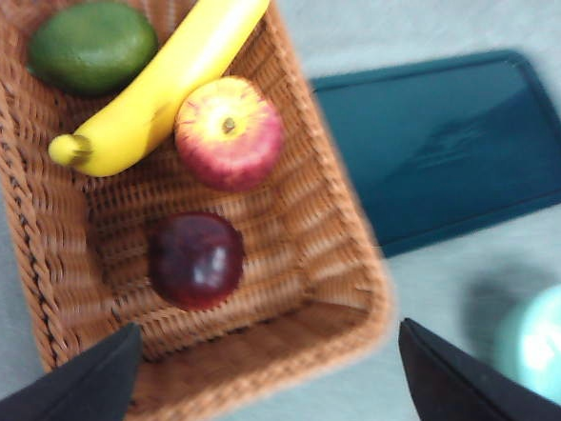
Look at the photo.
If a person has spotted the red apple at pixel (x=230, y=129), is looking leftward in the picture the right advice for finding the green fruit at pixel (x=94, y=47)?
yes
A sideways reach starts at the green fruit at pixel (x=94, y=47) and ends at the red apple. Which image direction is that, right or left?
right
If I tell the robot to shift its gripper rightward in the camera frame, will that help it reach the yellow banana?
no
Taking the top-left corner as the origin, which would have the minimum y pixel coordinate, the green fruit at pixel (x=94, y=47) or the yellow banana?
the green fruit
